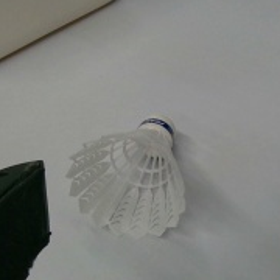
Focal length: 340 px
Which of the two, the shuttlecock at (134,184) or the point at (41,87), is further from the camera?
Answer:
point at (41,87)
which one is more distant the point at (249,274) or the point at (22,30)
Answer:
point at (22,30)
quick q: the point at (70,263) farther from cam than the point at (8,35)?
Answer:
no
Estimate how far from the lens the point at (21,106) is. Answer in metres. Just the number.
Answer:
0.307
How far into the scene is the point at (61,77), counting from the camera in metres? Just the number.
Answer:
0.330
